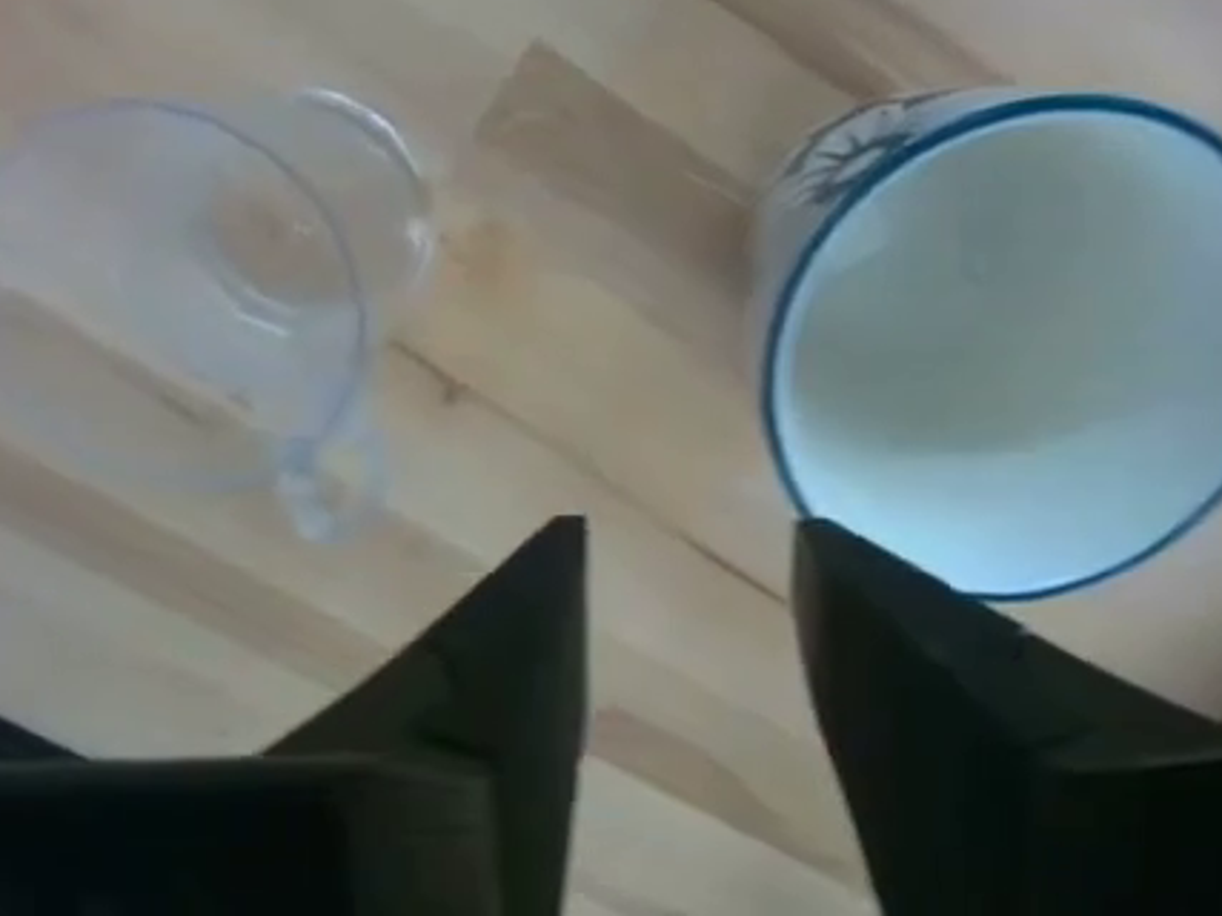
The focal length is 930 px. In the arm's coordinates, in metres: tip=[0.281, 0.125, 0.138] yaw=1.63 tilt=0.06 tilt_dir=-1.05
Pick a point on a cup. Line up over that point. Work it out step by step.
Cup: at (201, 230)
Spot straight below the gripper: (697, 254)
Error right in the picture ~ -0.130 m
Error up in the picture ~ 0.006 m
Picture right, in the arm's axes = (cos(yaw), sin(yaw)) = (cos(1.63), sin(1.63)) = (-0.059, 0.998)
Picture up, in the arm's axes = (-sin(yaw), cos(yaw)) = (-0.998, -0.059)
Move = error right * picture right + error up * picture up = -0.130 * (-0.059, 0.998) + 0.006 * (-0.998, -0.059) = (0.002, -0.130) m
Goal = tip + move = (0.281, 0.125) + (0.002, -0.130) = (0.283, -0.005) m
Length of the move = sqrt(0.002**2 + (-0.130)**2) = 0.130 m
Lined up already (within 0.02 m)? 0.130 >= 0.02, so no
